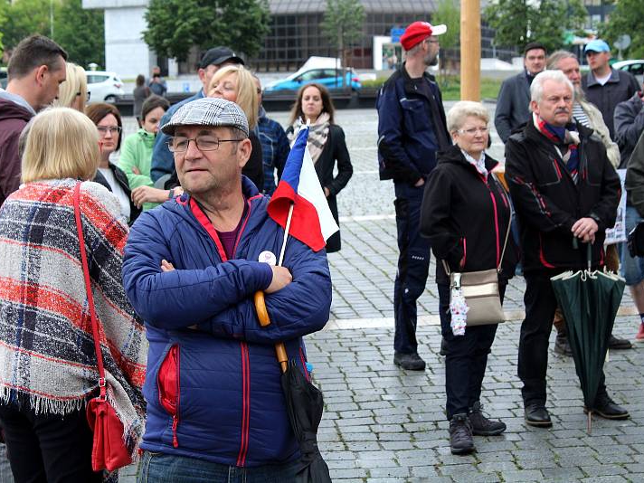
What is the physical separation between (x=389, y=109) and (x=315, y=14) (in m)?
73.3

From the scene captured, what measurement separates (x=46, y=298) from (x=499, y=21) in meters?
46.3

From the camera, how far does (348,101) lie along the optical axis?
1660 inches

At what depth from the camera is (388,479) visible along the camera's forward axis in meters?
5.34

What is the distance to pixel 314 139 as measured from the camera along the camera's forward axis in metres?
8.60

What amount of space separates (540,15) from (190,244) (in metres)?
46.2

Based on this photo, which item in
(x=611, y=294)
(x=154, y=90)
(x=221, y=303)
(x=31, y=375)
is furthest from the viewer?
(x=154, y=90)

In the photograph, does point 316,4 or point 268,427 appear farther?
point 316,4

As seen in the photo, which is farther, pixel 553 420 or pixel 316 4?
pixel 316 4

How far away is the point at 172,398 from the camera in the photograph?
3147mm

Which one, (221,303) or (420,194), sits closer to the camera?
(221,303)

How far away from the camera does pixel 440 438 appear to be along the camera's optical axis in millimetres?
5976

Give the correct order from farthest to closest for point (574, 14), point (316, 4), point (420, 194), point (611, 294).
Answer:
point (316, 4) → point (574, 14) → point (420, 194) → point (611, 294)

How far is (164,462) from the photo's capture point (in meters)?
3.19

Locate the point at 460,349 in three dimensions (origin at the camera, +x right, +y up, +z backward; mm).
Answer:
(783, -609, -5882)

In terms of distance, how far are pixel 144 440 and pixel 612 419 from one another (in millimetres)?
3813

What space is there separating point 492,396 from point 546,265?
106 centimetres

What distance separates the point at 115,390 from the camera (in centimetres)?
384

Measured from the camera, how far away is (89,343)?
383cm

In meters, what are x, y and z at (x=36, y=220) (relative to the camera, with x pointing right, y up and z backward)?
(-1.02, 0.08, -3.75)

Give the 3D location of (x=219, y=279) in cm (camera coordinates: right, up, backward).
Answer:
(-31, -12, -314)

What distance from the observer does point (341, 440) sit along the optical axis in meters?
5.94

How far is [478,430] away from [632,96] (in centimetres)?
444
